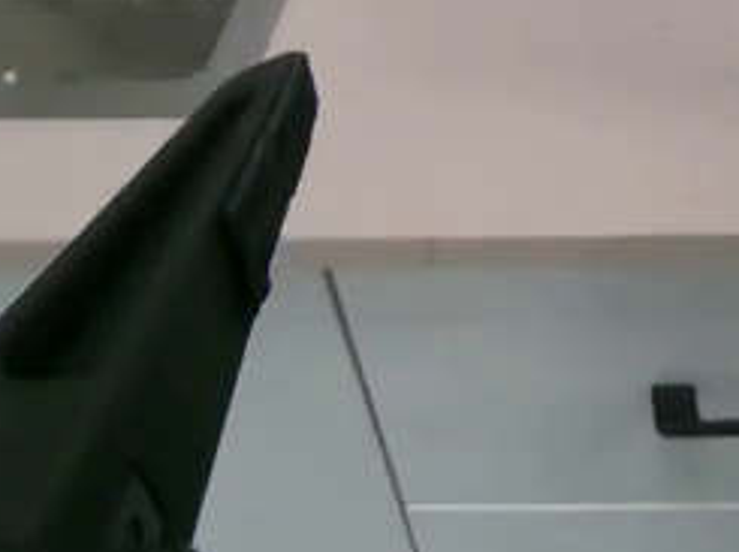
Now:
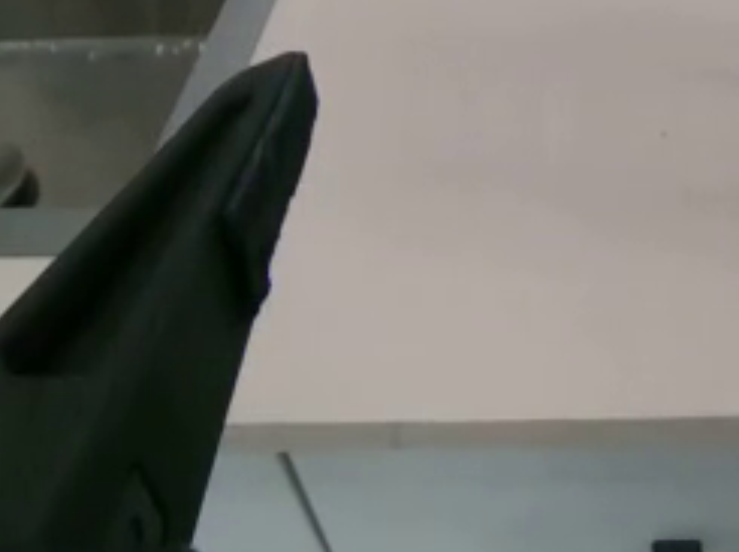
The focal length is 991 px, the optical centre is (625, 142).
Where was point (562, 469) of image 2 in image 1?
[575, 299]
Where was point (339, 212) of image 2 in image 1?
[381, 85]
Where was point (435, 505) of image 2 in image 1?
[464, 337]
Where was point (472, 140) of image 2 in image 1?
[495, 30]
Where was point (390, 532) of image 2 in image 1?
[424, 367]
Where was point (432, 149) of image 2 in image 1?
[461, 36]
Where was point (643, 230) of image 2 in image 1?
[645, 98]
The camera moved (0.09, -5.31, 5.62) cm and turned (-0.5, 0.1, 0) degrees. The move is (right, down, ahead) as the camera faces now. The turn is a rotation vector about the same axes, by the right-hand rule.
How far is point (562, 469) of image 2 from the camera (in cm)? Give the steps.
In image 1: (575, 299)
Lens distortion: small
Corrected for the turn = (575, 299) rotated by (0.5, -0.1, 0) degrees = (573, 290)
Shift in y = 290 - 469 = -179 px
Pixels from centre = 290 - 142 = 148 px
Depth = (focal length · move down - pixels from centre · move ahead) / shift = (991 · (-5.31) - 148 · 5.62) / (-179) = (-5262.21 - 831.76) / (-179) = -6093.97 / (-179) = 34.0 cm
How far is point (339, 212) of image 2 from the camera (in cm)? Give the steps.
In image 1: (381, 85)
Lens distortion: small
Corrected for the turn = (381, 85) rotated by (0.5, -0.1, 0) degrees = (379, 76)
Shift in y = 76 - 212 = -136 px
Pixels from centre = 76 - 142 = -66 px
Depth = (focal length · move down - pixels from centre · move ahead) / shift = (991 · (-5.31) - (-66) · 5.62) / (-136) = (-5262.21 - (-370.92)) / (-136) = -4891.29 / (-136) = 36.0 cm
